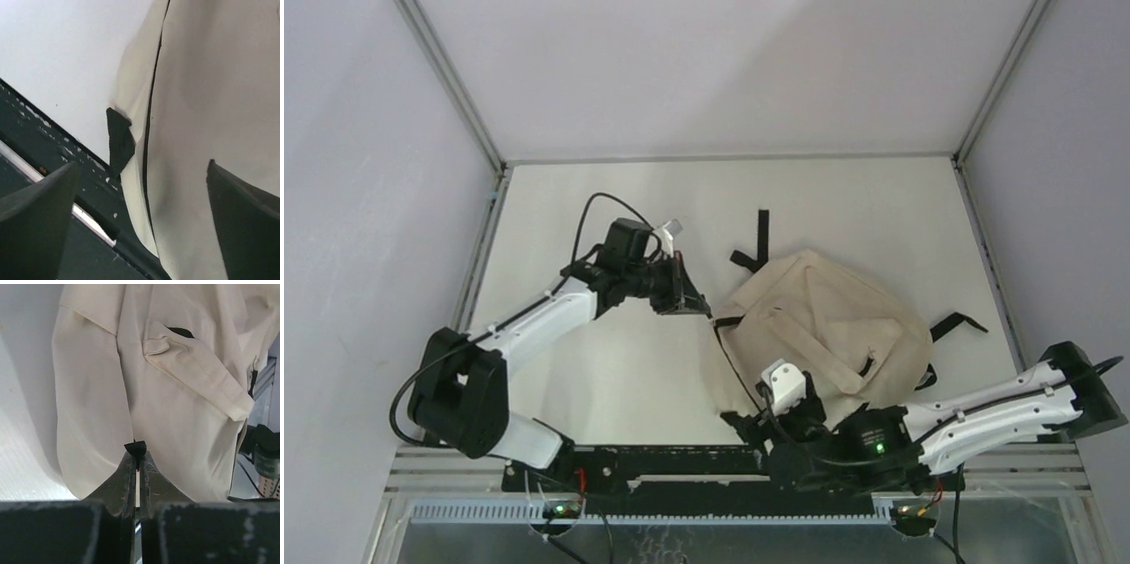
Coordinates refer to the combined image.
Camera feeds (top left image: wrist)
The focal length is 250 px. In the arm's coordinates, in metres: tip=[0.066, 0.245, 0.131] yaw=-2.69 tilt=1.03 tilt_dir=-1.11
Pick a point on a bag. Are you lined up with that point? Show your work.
Bag: at (257, 105)
Going straight down, the gripper lands at: (145, 171)
Gap right in the image ~ 0.120 m
Gap up in the image ~ 0.069 m
Image right, in the arm's axes = (cos(yaw), sin(yaw)) = (cos(-2.69), sin(-2.69)) = (-0.900, -0.436)
Image up, in the arm's axes = (-sin(yaw), cos(yaw)) = (0.436, -0.900)
Move = gap right * image right + gap up * image up = 0.120 * (-0.900, -0.436) + 0.069 * (0.436, -0.900) = (-0.078, -0.114) m
New position = tip + move = (0.066, 0.245) + (-0.078, -0.114) = (-0.012, 0.131) m
Length of the move = sqrt((-0.078)**2 + (-0.114)**2) = 0.138 m
Lined up (within 0.02 m)? 0.138 >= 0.02, so no
